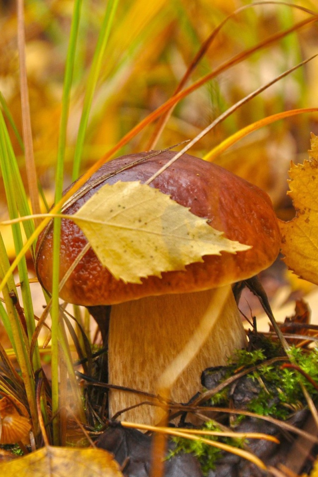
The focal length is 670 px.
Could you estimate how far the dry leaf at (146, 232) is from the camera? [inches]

8 inches.

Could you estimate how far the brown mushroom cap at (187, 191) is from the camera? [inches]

9 inches.

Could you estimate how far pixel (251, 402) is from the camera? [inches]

9 inches.

